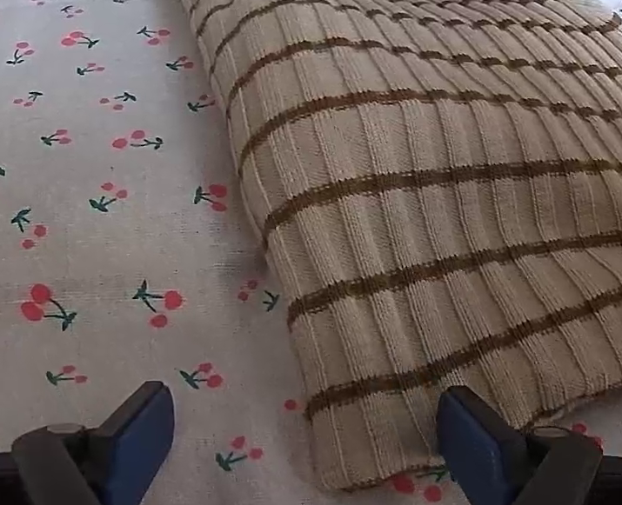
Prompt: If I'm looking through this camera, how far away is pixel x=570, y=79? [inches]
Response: 8.9 in

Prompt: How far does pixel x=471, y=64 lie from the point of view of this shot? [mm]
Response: 218 mm

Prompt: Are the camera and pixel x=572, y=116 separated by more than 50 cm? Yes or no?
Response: No

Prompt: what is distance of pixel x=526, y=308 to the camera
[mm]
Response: 169 mm

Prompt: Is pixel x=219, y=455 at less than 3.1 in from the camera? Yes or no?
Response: No

